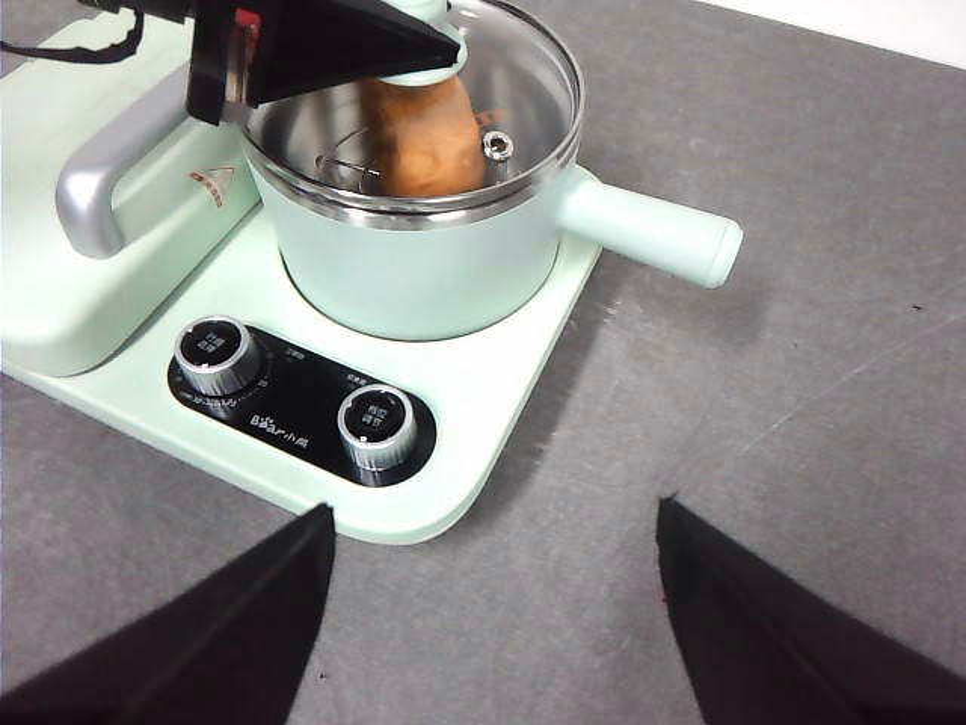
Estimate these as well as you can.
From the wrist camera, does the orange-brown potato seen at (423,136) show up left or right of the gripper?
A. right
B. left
B.
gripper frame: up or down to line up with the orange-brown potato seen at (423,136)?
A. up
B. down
A.
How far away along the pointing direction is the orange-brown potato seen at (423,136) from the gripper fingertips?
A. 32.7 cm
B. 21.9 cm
B.
